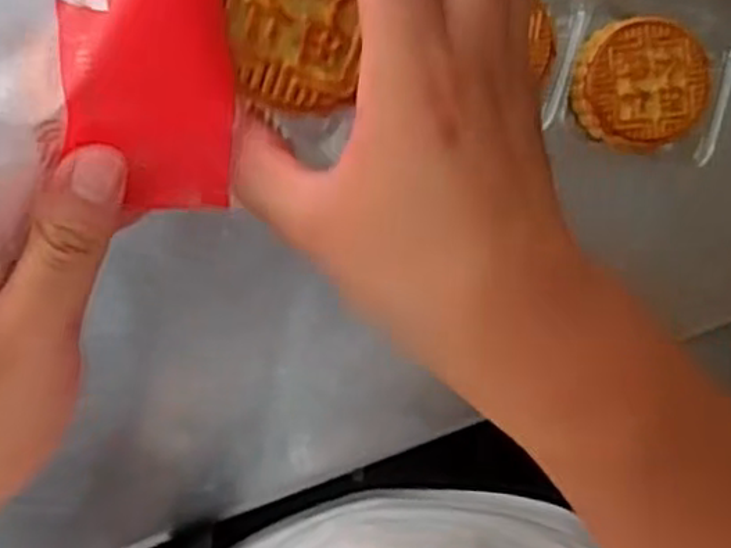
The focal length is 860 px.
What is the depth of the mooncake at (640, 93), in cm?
45.1
